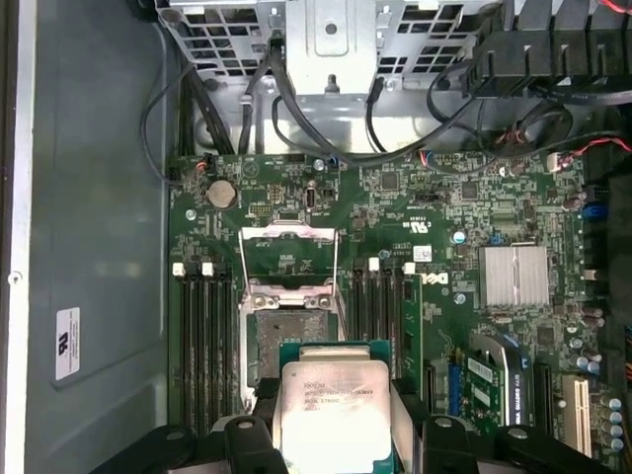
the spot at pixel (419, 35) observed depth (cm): 25
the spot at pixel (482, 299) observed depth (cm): 28
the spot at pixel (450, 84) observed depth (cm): 31
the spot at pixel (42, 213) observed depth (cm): 15
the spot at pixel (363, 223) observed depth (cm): 28
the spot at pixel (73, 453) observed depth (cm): 18
